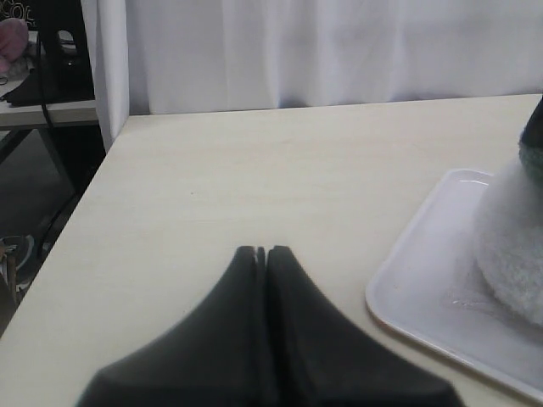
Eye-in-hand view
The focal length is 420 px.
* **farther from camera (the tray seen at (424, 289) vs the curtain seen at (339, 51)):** The curtain.
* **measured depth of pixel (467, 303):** 33.1 cm.
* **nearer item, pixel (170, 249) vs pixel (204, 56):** Pixel (170, 249).
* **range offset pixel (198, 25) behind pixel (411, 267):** 24.4 cm.
